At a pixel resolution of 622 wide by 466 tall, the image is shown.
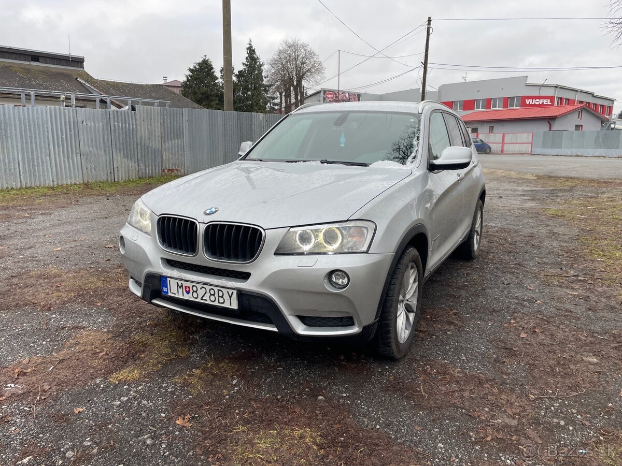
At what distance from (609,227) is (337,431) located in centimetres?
703

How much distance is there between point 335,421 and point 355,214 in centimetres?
111

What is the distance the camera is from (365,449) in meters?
2.11

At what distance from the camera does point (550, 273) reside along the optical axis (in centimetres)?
494

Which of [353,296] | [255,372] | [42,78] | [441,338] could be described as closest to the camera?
[353,296]

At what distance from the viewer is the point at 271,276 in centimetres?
236

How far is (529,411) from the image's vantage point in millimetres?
2422

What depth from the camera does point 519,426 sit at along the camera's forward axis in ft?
7.52

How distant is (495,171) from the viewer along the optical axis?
749 inches

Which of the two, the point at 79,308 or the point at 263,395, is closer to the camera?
the point at 263,395

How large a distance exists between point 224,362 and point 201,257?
784 mm

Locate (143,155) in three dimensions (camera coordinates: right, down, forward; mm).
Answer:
(-4983, -2310, 13031)

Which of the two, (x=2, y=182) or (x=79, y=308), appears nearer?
(x=79, y=308)

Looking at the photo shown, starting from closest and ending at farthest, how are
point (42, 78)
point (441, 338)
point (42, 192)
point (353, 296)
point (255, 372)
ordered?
point (353, 296) → point (255, 372) → point (441, 338) → point (42, 192) → point (42, 78)

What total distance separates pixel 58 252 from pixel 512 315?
5.13 metres

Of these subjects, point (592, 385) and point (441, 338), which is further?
point (441, 338)

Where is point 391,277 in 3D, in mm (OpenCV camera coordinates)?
(470, 263, 2568)

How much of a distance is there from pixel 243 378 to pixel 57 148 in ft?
36.6

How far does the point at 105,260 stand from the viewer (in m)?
5.10

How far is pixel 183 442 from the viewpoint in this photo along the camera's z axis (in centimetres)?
215

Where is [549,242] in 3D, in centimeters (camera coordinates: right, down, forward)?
(347, 14, 635)

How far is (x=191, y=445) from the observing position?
6.97ft

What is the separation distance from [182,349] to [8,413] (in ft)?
3.36
